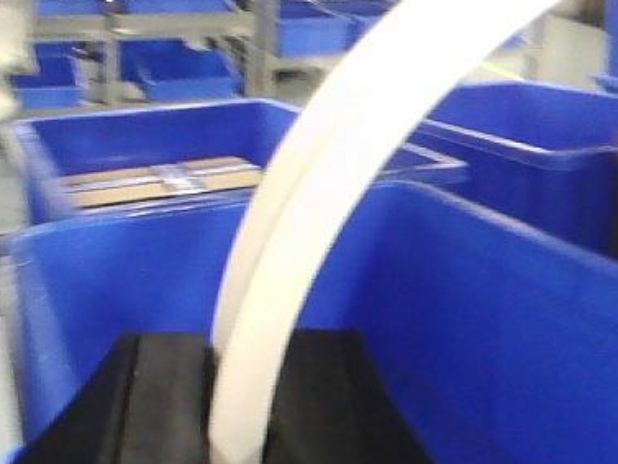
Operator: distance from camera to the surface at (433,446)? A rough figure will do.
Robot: About 0.60 m.
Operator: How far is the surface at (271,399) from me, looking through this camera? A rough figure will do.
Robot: About 0.09 m.
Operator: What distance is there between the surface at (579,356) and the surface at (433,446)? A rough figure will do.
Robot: About 0.13 m.
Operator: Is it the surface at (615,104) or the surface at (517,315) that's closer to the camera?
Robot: The surface at (517,315).
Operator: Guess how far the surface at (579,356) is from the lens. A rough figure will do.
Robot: About 0.51 m.
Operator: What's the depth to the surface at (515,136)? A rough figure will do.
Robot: About 1.27 m.
